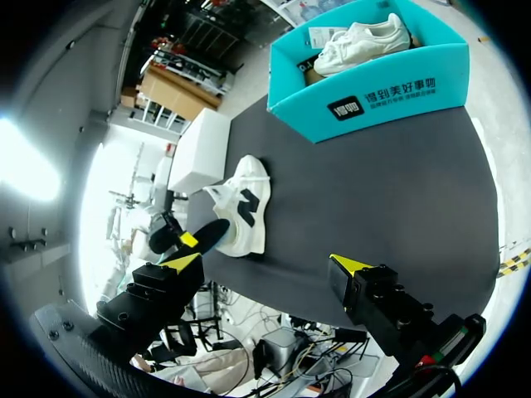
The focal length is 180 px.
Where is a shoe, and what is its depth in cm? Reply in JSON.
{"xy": [242, 198], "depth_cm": 44.4}
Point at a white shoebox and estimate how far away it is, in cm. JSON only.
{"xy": [197, 167], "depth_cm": 60.6}
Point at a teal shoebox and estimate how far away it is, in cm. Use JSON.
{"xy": [369, 83], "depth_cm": 19.3}
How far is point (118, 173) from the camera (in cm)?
330.4
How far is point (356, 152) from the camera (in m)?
0.320
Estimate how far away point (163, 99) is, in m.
2.727
